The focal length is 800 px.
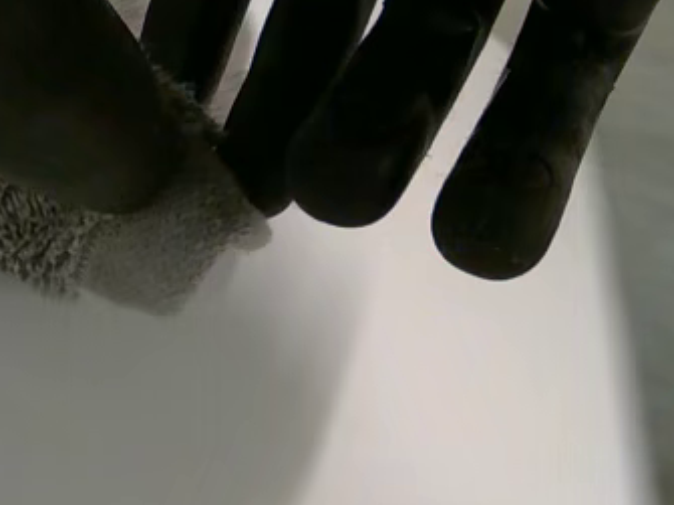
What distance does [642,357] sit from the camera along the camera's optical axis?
74.5 cm

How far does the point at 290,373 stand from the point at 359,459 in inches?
1.19

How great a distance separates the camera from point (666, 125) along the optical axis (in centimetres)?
64.1

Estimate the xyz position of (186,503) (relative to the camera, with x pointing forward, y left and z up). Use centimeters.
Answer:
(17.3, 3.4, -5.6)

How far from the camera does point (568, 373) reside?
12.73 inches

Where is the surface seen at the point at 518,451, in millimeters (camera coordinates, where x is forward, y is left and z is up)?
(272, -60, -67)

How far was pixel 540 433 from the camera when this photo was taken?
0.286 m

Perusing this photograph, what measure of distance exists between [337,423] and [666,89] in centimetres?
50.7

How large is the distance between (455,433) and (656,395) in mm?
574

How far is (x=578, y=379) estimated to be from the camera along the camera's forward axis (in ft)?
1.073

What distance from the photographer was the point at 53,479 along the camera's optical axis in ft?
0.504

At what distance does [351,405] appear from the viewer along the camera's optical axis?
22.5 centimetres

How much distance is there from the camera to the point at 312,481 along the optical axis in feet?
0.662

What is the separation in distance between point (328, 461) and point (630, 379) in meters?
0.614

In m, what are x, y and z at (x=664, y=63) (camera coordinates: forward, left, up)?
(0.620, -0.240, 0.139)

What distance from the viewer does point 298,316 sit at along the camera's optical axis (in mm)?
227
